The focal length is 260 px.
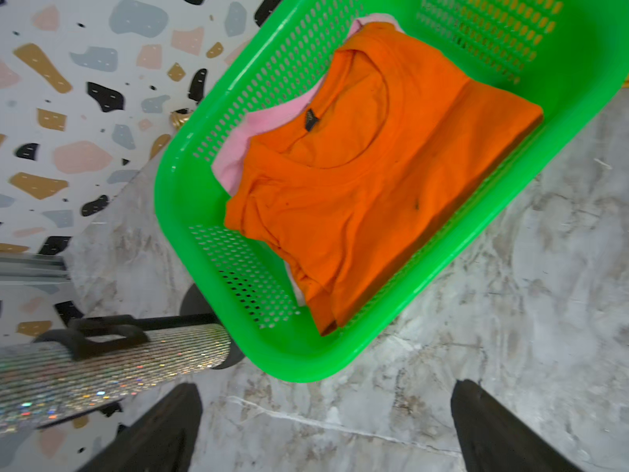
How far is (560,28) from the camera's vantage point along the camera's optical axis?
197mm

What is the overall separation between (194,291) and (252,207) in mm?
146

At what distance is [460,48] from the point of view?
269 mm

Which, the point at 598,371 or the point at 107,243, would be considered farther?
the point at 107,243

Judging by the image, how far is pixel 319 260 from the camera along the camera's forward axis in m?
0.261

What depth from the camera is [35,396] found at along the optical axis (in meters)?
0.128

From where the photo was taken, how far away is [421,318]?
0.270 metres

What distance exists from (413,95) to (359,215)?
11.9 cm

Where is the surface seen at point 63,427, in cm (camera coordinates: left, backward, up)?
(33.1, -35.7, -23.6)

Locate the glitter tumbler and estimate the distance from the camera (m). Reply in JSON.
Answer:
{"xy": [96, 368], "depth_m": 0.152}

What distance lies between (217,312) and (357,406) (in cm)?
17.3

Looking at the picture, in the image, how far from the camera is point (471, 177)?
20.3cm

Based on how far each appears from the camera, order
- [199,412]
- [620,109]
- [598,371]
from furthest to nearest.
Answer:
[620,109]
[598,371]
[199,412]

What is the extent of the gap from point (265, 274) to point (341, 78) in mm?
220

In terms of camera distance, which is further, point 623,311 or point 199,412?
point 623,311

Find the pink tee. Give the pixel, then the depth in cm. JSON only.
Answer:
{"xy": [240, 146], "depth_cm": 29.1}

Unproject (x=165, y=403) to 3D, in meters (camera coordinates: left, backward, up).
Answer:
(0.044, -0.079, -0.046)

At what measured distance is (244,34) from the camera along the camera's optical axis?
0.388m

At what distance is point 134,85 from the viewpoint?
0.367 metres
